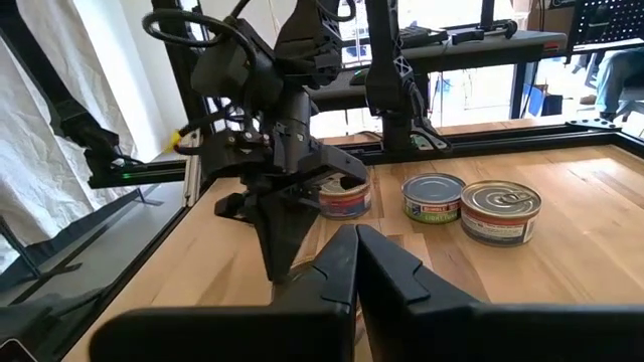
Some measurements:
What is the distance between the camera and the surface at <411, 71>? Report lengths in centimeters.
56.0 cm

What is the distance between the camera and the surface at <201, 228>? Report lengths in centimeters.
48.7 cm

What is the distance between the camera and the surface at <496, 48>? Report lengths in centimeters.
89.4 cm

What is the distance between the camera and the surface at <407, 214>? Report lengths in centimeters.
44.8 cm

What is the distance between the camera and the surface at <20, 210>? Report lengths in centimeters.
174.4 cm

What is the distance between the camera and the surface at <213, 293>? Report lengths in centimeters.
35.9 cm

